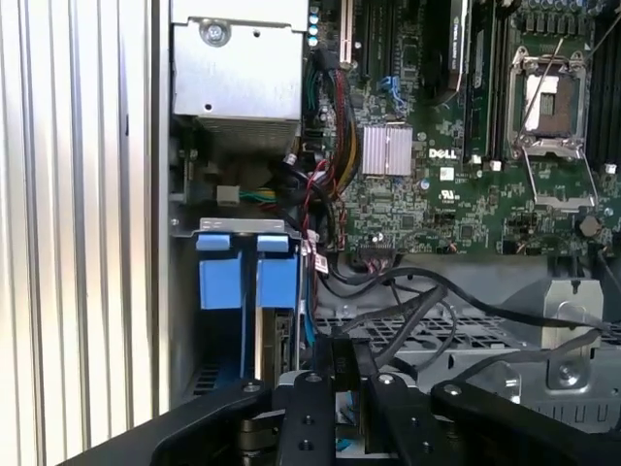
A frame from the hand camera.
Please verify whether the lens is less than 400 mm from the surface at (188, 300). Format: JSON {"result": true}
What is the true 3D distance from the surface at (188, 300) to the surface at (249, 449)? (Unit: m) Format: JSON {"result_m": 0.16}
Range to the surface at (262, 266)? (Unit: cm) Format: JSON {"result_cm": 20}
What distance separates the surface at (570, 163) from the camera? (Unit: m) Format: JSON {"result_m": 0.36}
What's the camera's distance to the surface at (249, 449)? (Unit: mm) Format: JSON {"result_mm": 99}
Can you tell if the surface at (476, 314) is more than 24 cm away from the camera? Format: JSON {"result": true}
